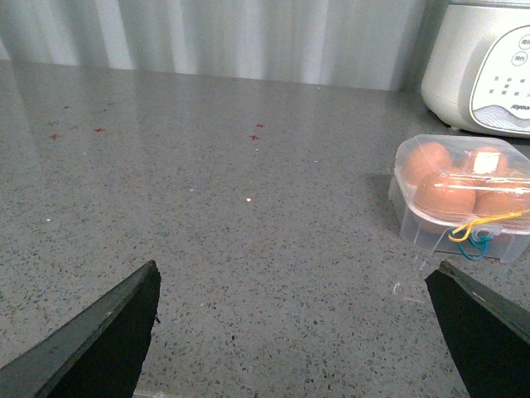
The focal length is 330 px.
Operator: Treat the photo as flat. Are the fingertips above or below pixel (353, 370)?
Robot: above
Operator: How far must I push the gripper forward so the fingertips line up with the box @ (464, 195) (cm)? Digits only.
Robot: 14.0
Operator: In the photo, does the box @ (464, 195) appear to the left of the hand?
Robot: nope
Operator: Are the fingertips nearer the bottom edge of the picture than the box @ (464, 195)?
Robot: yep
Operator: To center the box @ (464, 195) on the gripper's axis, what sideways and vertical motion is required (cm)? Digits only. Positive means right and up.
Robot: (14.1, -4.8)
